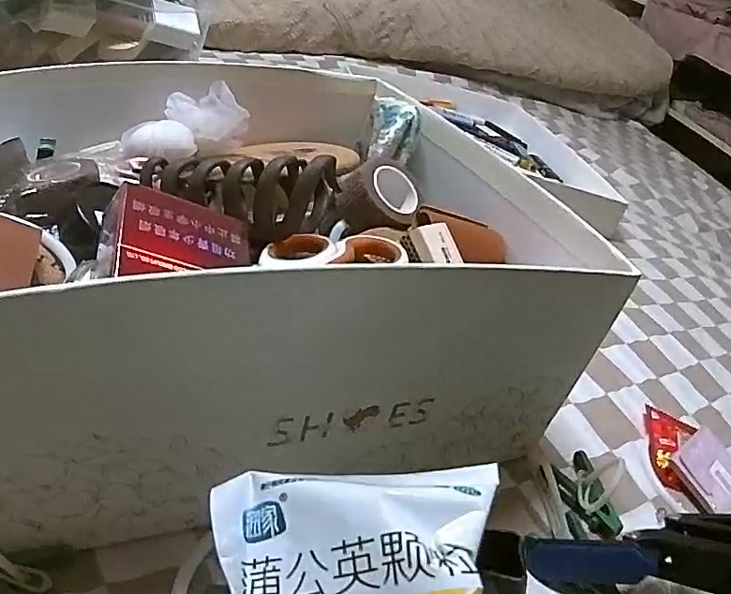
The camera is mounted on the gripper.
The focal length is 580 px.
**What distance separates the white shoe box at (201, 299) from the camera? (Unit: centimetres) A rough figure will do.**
I'd say 14 centimetres.

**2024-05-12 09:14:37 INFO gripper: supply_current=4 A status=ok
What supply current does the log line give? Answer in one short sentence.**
The log line gives a supply current of 4 A.

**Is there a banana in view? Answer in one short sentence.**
No, there is no banana in view.

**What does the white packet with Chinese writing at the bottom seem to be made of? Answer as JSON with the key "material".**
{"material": "plastic"}

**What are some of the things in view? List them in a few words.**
Shoe box, red carton, scissors handles, tape roll, pens, white packet

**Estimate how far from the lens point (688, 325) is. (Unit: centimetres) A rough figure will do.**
Roughly 49 centimetres.

